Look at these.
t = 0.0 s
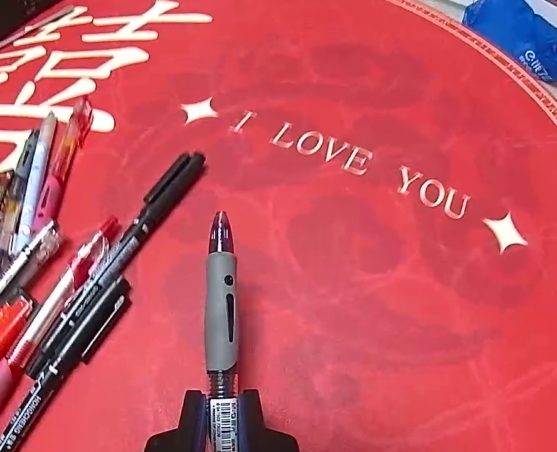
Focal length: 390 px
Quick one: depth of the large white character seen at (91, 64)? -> 29.6 cm
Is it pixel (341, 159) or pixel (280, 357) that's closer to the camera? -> pixel (280, 357)
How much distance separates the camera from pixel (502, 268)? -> 17.2 cm
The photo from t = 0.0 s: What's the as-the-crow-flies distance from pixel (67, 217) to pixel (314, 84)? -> 17.9 cm
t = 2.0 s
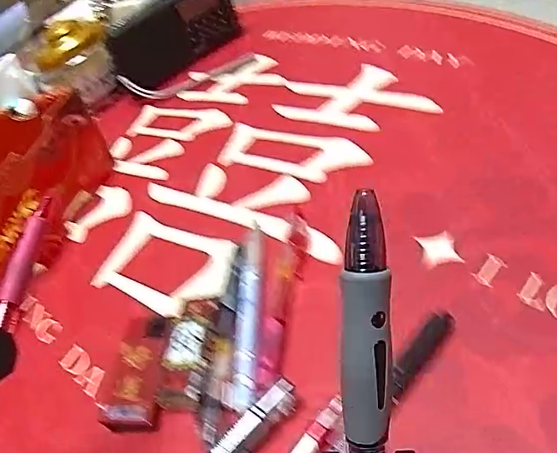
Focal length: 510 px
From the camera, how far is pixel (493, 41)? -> 44.9 cm
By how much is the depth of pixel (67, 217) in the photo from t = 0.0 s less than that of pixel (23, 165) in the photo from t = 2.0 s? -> 16.5 cm
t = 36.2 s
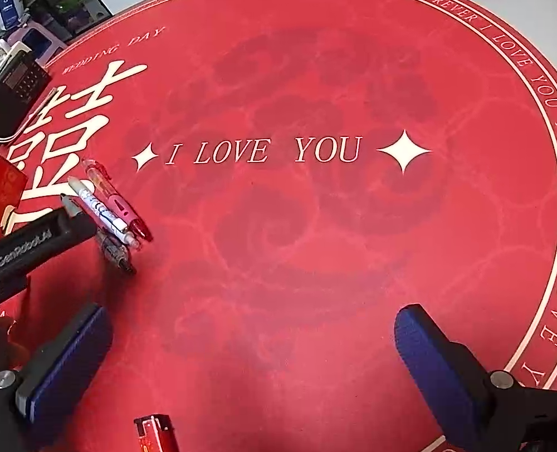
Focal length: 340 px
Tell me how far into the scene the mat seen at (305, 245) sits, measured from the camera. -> 17.6 cm
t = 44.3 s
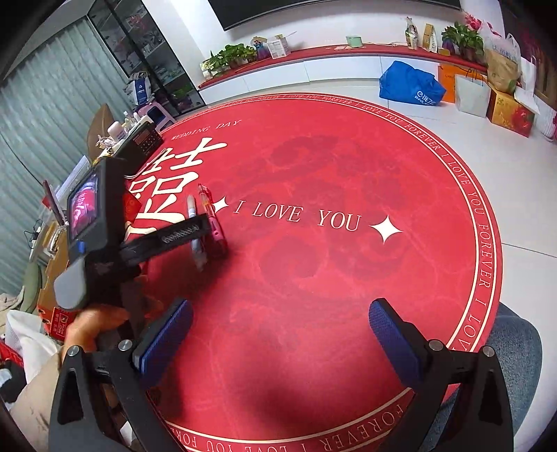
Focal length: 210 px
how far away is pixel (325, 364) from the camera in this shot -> 13.6 cm
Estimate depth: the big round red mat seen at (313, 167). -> 24.4 cm
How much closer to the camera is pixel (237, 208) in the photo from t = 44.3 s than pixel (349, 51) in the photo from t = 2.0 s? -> 24.6 cm
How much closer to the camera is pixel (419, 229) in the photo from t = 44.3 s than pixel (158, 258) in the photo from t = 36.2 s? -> 4.3 cm
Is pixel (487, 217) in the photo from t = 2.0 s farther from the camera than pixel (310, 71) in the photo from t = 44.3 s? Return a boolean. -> false
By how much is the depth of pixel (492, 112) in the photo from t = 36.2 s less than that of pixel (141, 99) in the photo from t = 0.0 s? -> 8.4 cm
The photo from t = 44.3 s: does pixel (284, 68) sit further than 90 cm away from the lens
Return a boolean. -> true
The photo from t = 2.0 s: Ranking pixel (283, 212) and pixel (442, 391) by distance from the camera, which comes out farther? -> pixel (283, 212)
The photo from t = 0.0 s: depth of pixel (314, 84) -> 25.4 cm
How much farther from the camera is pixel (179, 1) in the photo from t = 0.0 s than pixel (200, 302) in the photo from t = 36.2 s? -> 18.3 cm
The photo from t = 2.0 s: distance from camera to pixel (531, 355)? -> 21.6 cm
